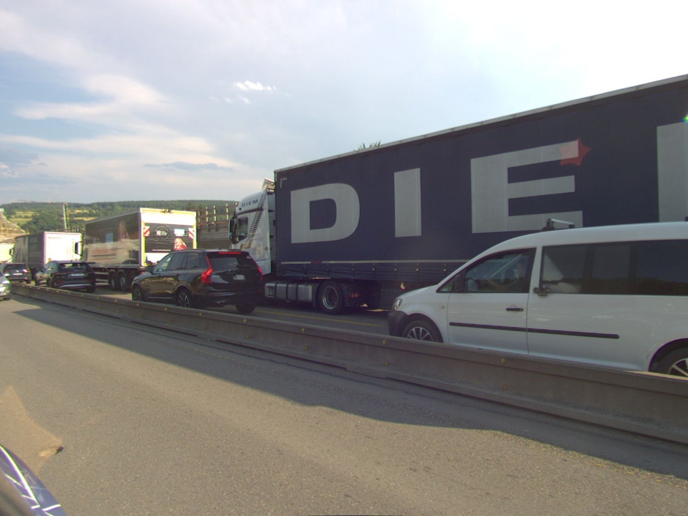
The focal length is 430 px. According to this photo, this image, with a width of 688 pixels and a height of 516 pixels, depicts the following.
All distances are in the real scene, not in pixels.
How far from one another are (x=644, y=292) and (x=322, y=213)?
8.23 m

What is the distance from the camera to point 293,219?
39.9ft

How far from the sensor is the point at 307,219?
38.7 feet

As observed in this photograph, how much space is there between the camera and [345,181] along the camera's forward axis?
10.8 meters

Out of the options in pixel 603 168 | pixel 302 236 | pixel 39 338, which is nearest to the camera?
pixel 603 168

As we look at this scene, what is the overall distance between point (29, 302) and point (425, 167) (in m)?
16.9

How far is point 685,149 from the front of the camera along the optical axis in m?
6.16

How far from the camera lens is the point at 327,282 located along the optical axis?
40.6 feet

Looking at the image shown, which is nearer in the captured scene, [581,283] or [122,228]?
[581,283]

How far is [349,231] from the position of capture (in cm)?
1072

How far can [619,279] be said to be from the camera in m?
4.20

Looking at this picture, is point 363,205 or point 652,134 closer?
point 652,134

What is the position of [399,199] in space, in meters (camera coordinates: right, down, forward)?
(1.27, -1.30, 9.71)

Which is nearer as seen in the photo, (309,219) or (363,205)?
(363,205)

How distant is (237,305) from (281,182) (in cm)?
377

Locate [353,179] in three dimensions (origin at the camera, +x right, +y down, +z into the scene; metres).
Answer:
(0.24, -1.88, 10.60)

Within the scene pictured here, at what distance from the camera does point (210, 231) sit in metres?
30.7

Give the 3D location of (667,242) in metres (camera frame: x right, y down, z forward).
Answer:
(3.18, -0.15, 4.12)

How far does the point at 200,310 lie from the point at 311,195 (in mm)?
4651

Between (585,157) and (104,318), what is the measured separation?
38.6 feet

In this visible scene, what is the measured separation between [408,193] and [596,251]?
5329mm

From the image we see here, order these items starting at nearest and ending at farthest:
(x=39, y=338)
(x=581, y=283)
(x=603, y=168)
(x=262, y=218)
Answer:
(x=581, y=283)
(x=603, y=168)
(x=39, y=338)
(x=262, y=218)

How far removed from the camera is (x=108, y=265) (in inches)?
880
